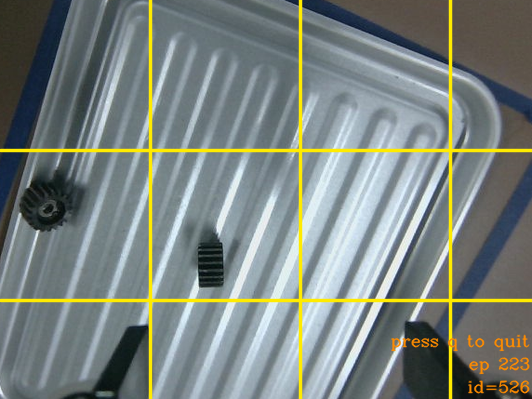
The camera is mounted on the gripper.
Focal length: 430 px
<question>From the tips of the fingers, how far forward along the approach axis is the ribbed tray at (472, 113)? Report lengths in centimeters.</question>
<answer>5.3</answer>
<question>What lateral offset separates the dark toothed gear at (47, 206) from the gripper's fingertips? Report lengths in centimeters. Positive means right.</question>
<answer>-10.4</answer>
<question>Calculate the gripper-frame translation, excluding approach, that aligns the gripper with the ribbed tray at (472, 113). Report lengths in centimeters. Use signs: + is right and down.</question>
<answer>(9.6, -8.3)</answer>
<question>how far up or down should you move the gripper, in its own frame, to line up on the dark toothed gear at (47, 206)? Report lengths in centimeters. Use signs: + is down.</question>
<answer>-4.0</answer>
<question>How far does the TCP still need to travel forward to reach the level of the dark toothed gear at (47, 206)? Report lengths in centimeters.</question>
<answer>4.9</answer>
